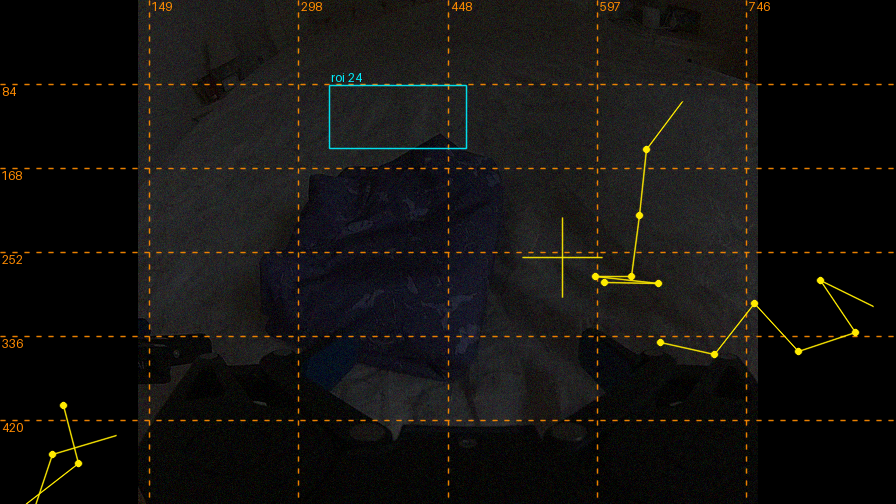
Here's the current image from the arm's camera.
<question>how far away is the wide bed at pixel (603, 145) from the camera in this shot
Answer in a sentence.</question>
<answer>The wide bed at pixel (603, 145) has a depth from the camera of 15.7 inches.</answer>
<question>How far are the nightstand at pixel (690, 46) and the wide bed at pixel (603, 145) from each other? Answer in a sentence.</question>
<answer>As the crow flies, the nightstand at pixel (690, 46) to the wide bed at pixel (603, 145) is 54.3 inches.</answer>
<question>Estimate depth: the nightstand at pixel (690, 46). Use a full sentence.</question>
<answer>The distance between the camera and the nightstand at pixel (690, 46) comes out to 41.4 inches.</answer>
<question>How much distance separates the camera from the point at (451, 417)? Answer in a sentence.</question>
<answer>The range from the camera to the point at (451, 417) is 10.0 inches.</answer>
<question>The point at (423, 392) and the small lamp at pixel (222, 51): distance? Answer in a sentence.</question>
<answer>A straight line from the point at (423, 392) to the small lamp at pixel (222, 51) would be 85.1 inches long.</answer>
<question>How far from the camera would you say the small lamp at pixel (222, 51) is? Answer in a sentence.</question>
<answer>The distance from the camera to the small lamp at pixel (222, 51) is 55.3 inches.</answer>
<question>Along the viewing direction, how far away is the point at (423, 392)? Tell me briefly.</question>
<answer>The camera depth at the point at (423, 392) is 10.9 inches.</answer>
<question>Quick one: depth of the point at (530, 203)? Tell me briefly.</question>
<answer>The depth of the point at (530, 203) is 15.5 inches.</answer>
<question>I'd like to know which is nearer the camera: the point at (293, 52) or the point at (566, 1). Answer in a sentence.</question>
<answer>Of the point at (293, 52) and the point at (566, 1), nearest the camera position is the point at (566, 1).</answer>
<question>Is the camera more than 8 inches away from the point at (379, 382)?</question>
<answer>yep</answer>
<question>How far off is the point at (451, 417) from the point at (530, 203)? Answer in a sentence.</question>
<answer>The point at (530, 203) and the point at (451, 417) sit about 10.1 inches from each other.</answer>
